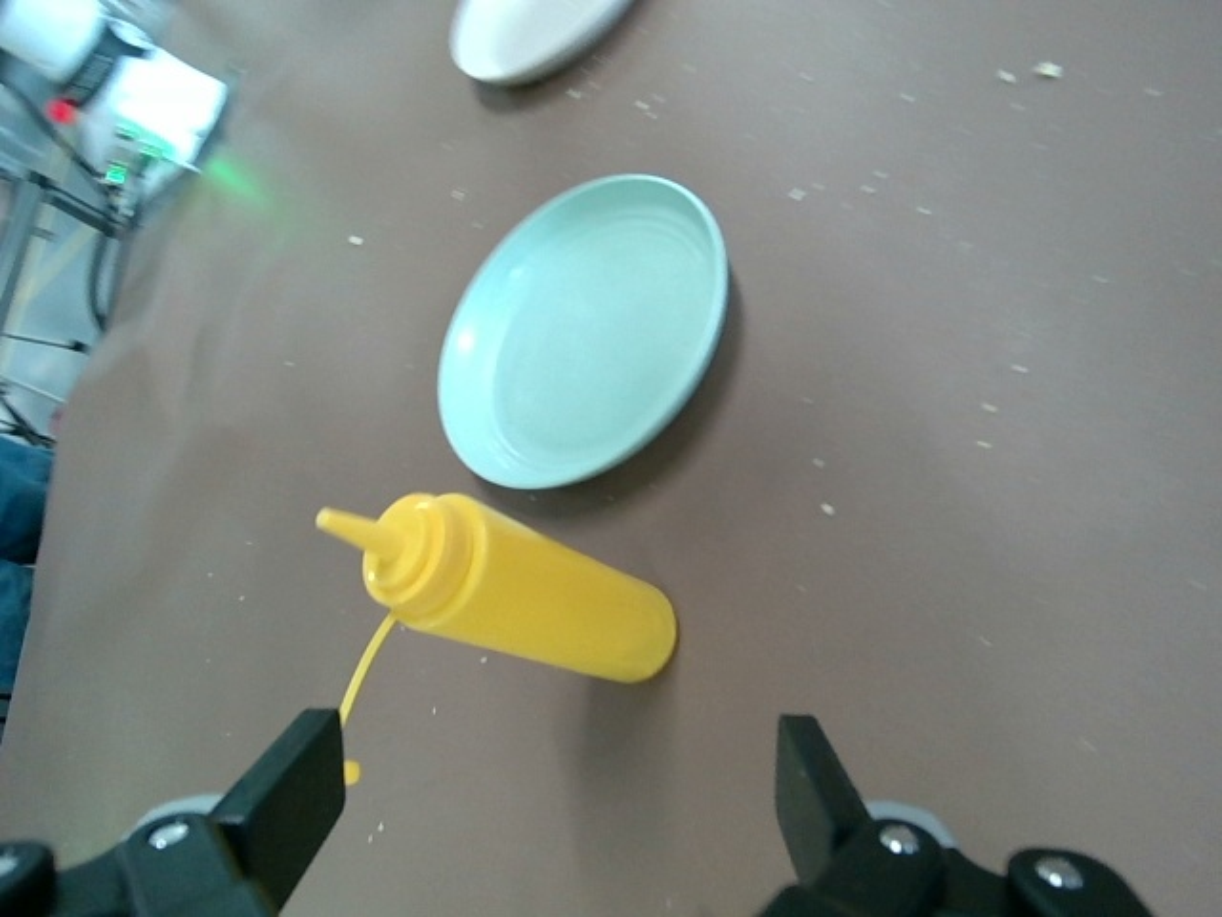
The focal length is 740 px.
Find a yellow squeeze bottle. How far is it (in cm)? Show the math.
Position in the image: (516, 602)
Edge pixels: (479, 646), (512, 520)
Apparent size = √((512 - 479)² + (646 - 520)²) = 130 px
Real size ≈ 4.3 cm
Distance from the camera = focal length × real size / apparent size = 740 × 4.3 / 130 = 24.5 cm
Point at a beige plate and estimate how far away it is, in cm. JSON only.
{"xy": [537, 35], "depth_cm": 56.9}
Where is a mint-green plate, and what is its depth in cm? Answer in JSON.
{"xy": [583, 331], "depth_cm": 44.2}
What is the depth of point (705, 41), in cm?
48.2
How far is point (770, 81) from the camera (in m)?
0.434
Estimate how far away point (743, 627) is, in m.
0.323
